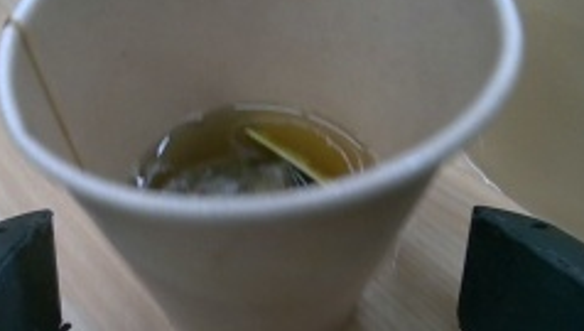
<question>What's the distance between the surface at column 104, row 248 and the surface at column 92, row 224 (cm)?</question>
<answer>About 1.0 cm</answer>
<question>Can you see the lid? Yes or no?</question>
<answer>No</answer>
